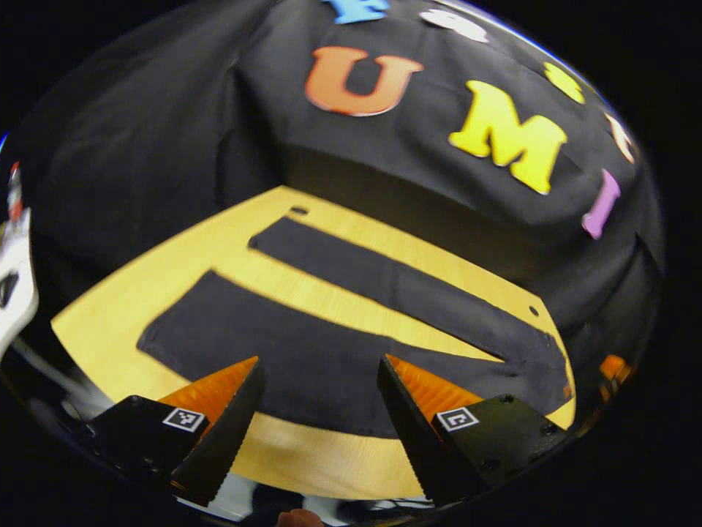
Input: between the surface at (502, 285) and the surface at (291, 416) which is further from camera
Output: the surface at (502, 285)
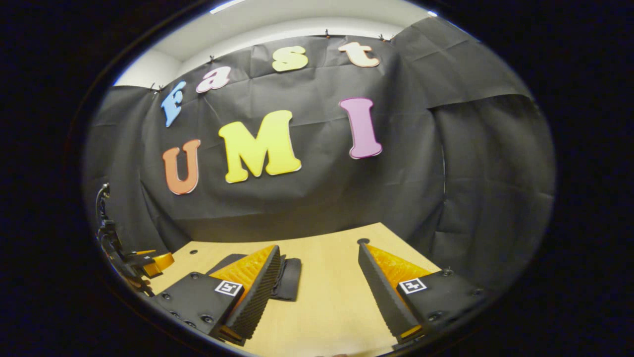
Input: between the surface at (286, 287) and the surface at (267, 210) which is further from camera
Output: the surface at (267, 210)
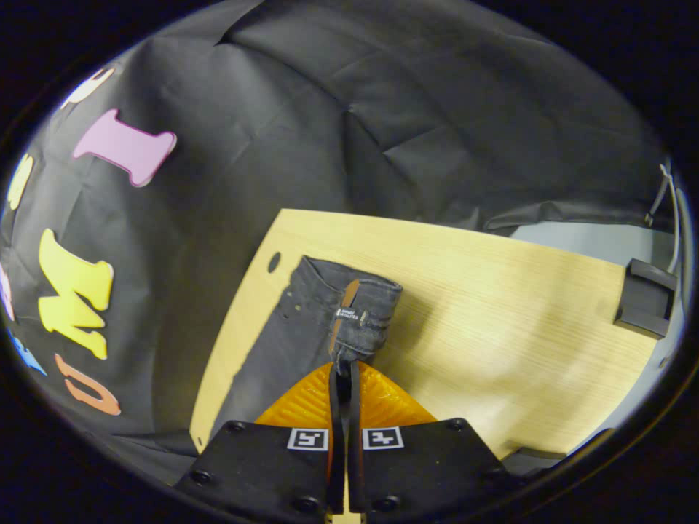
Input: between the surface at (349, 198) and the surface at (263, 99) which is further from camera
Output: the surface at (349, 198)
